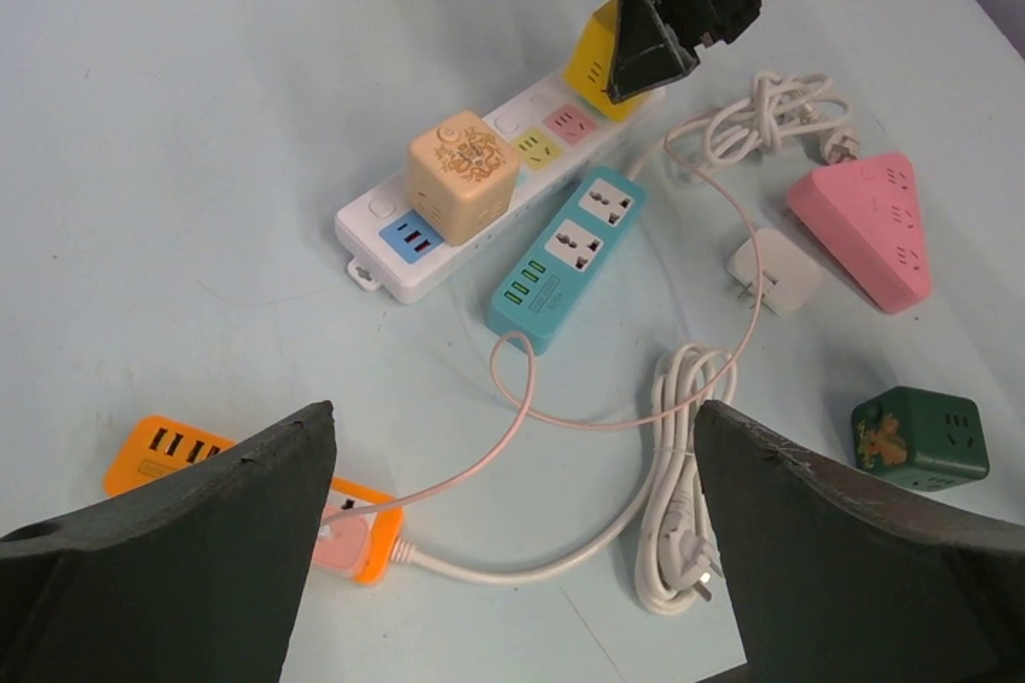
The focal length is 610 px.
> With respect to the picture, does the blue power strip at (538, 295) head down or up to reach the white power strip at (547, 121)?
Up.
> Does the blue power strip at (538, 295) have a width below 9cm?
Yes.
> Is the white power strip at (547, 121) on the right-hand or left-hand side of the white plug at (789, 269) in this picture?
Left.
> I need the white plug at the blue power strip at (538, 295). Do I move it left or right in the picture?
Left.
> Tell me whether the white plug needs to go down or up in the image to reach the white power strip at (547, 121).
Up.
